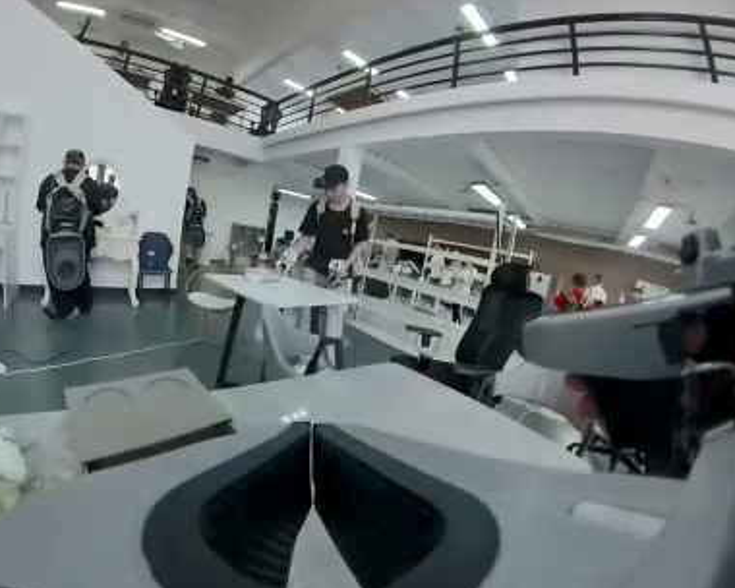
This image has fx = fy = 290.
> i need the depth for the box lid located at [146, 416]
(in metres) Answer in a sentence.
The distance between the lens and the box lid located at [146, 416] is 0.351 metres.
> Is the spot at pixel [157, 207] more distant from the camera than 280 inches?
no
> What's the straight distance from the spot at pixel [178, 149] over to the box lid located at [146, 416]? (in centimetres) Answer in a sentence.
As the crow flies, the spot at pixel [178, 149] to the box lid located at [146, 416] is 368.9 centimetres.
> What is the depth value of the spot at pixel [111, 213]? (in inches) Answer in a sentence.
The spot at pixel [111, 213] has a depth from the camera of 94.4 inches.
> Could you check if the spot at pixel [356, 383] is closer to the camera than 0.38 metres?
no
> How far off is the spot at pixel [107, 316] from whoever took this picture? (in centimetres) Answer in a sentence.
The spot at pixel [107, 316] lies at roughly 213.7 centimetres from the camera.
